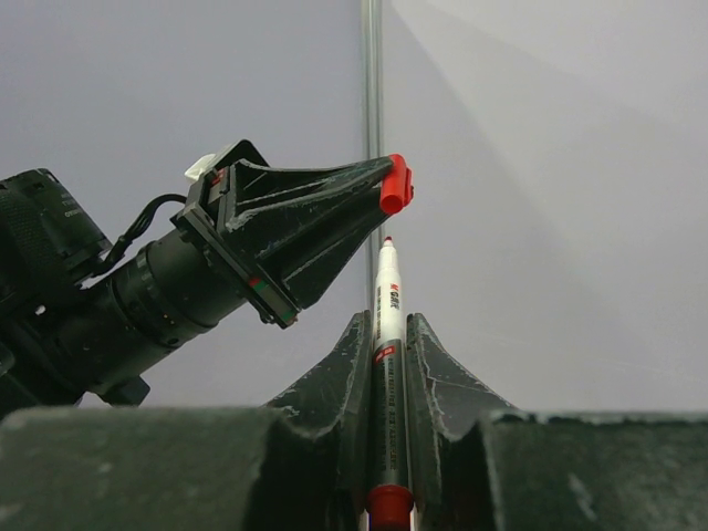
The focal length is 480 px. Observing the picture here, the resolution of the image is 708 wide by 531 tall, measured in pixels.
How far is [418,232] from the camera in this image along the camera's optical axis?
92.9 cm

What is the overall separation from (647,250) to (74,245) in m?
0.679

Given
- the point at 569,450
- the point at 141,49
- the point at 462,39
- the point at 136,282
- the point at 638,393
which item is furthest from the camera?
the point at 141,49

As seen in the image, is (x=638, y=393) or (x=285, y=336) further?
(x=285, y=336)

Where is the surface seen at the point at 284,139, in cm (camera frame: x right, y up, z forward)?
(-12.6, 23.4, 90.7)

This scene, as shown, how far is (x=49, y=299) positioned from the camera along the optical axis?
25.9cm

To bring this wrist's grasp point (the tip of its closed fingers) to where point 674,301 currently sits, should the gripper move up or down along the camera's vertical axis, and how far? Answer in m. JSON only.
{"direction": "down", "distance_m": 0.033}

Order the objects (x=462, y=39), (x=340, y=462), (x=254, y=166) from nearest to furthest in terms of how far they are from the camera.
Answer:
1. (x=340, y=462)
2. (x=254, y=166)
3. (x=462, y=39)

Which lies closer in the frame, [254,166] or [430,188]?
[254,166]

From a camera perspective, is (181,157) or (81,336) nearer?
(81,336)

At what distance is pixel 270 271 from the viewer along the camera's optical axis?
0.240 m

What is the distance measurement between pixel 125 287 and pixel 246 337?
1.908 ft

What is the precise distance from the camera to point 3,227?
24.7 centimetres

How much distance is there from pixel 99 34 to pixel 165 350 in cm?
84.0

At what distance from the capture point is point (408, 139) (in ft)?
3.011

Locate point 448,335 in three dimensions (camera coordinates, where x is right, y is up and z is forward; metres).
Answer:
(0.184, -0.135, 0.911)

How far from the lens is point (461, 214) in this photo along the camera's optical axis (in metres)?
0.852

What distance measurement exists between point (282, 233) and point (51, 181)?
0.461 ft

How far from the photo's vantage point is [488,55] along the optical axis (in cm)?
77.6

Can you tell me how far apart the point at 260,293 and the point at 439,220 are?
0.684 m

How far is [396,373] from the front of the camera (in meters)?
0.115

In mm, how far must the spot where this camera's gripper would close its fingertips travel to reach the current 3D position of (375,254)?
837

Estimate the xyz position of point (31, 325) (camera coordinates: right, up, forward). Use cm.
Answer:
(-16.8, -3.2, 26.4)

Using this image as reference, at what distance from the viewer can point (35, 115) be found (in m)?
0.898

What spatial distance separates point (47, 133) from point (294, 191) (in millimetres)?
857

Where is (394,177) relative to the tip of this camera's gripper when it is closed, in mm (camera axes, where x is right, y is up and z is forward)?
(8, 59, 75)

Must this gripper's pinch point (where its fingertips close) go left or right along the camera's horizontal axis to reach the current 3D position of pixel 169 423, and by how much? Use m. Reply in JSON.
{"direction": "left", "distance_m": 0.025}
